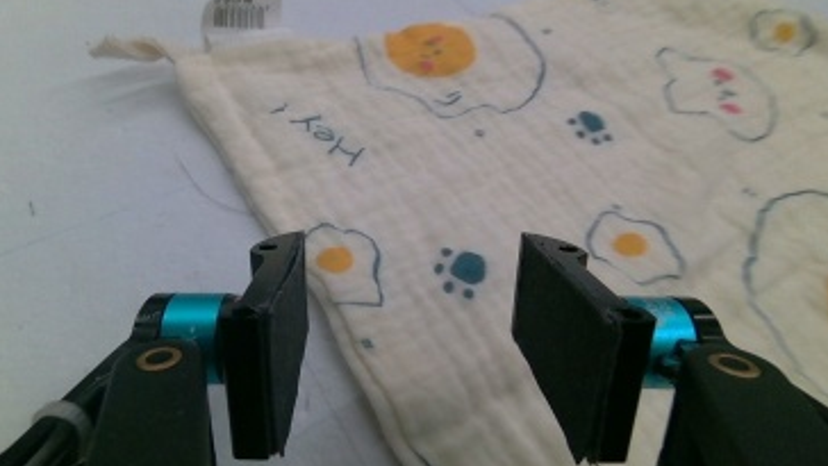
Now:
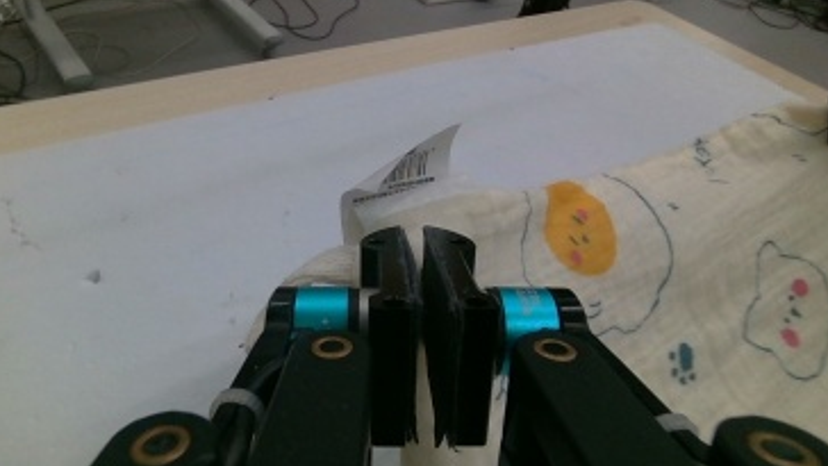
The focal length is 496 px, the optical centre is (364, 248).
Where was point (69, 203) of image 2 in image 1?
out of view
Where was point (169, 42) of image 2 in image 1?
out of view
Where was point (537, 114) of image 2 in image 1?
out of view
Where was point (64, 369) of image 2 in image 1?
out of view
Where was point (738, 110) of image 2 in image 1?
out of view
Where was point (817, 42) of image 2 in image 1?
out of view
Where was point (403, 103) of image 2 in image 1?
out of view
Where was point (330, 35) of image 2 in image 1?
out of view
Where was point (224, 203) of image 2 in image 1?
out of view
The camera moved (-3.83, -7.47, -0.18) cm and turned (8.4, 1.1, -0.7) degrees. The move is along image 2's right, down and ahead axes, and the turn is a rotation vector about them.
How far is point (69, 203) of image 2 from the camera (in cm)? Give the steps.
Match in image 1: out of view, so can't triangulate
Estimated depth: about 21.9 cm
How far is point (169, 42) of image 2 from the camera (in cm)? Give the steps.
Match in image 1: out of view, so can't triangulate
Estimated depth: about 159.2 cm
